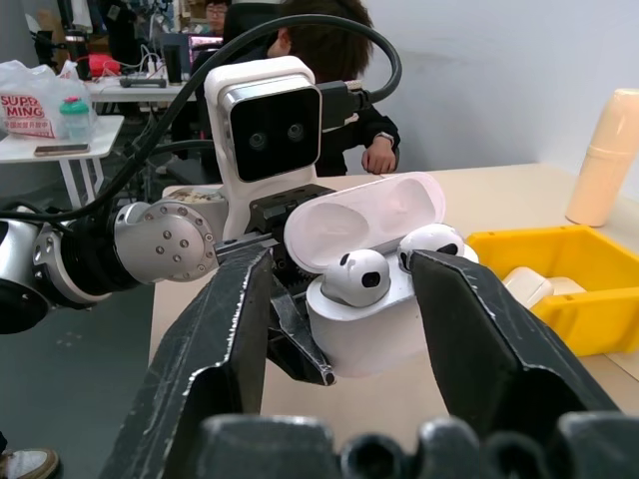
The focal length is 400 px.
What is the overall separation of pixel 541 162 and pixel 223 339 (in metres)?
0.918

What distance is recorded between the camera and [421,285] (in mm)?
91

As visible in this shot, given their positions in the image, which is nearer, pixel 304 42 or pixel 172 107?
pixel 172 107

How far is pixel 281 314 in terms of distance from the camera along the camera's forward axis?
5.29 inches

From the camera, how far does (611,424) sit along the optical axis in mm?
45

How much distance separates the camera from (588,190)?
0.561m

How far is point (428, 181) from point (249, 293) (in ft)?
0.238

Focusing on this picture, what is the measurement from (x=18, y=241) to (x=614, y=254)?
1.633 ft

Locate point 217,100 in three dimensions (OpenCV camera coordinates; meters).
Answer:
(-0.040, -0.056, 0.160)

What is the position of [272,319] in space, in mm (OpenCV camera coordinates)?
(-15, 27, 134)

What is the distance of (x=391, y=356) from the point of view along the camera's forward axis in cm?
11.7

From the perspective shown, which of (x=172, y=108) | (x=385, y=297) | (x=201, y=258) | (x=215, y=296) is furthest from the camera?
(x=201, y=258)

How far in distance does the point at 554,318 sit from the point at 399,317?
0.242 m

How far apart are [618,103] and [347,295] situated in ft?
1.960

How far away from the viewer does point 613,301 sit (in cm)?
29.7

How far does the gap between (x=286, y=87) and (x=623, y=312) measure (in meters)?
0.317

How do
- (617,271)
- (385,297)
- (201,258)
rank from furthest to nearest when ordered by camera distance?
(617,271) → (201,258) → (385,297)

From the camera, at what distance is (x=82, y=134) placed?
4.657 ft

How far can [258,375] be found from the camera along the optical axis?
0.071 meters

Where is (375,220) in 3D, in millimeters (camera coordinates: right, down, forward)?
(18, -6, 119)

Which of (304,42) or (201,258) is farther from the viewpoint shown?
(304,42)

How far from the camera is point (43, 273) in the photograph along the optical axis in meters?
0.253

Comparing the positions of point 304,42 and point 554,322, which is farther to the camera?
point 304,42
